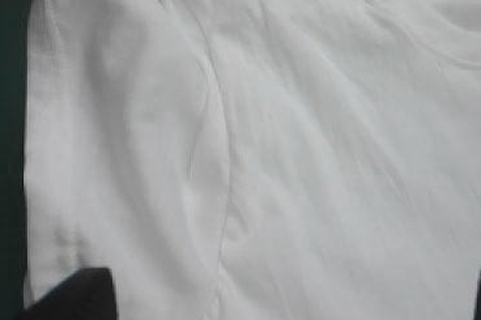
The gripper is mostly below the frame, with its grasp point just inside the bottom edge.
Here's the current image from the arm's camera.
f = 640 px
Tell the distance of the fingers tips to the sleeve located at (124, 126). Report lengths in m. Close to 0.196 meters.
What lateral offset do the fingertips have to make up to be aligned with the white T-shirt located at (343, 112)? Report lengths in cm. That's 2.5 centimeters right.
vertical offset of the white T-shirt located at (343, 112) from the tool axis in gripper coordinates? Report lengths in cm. You'd move 3.2 centimeters down.
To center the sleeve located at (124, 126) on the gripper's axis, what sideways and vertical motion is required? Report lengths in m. Shift 0.078 meters left and 0.025 meters down.
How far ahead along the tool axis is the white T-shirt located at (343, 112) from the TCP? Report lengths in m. 0.217 meters in the pointing direction.
